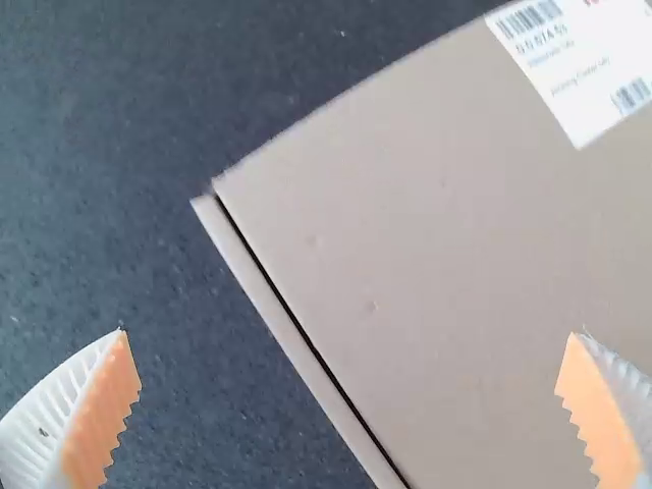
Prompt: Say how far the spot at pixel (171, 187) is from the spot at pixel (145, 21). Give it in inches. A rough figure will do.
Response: Roughly 4 inches in a straight line.

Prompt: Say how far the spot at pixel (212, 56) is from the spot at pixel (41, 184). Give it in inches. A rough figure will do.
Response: Roughly 5 inches in a straight line.

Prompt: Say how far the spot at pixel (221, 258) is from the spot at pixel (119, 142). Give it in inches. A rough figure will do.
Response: Roughly 3 inches in a straight line.

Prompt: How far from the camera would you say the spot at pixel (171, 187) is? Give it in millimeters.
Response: 256 millimeters, roughly.

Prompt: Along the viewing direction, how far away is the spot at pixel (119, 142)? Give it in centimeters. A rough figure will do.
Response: 26 centimeters or so.

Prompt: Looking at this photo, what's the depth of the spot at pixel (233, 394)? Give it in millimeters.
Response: It's 237 millimeters away.

